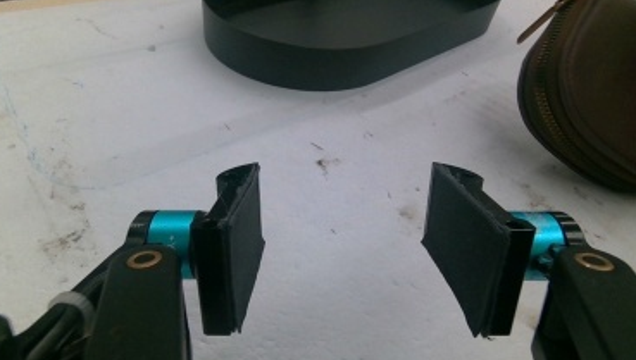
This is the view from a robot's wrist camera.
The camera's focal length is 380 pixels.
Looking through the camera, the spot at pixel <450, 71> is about 29 cm away.
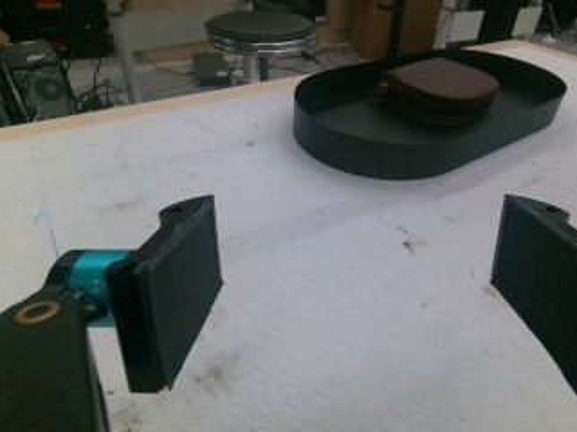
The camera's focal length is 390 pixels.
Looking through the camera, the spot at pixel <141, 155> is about 30 cm away.
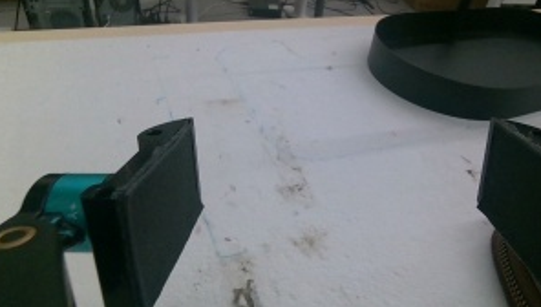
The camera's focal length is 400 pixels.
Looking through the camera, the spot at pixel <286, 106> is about 30 cm away.
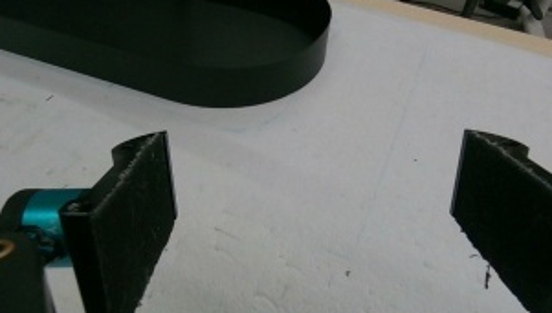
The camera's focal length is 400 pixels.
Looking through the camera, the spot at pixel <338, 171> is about 22 cm away.
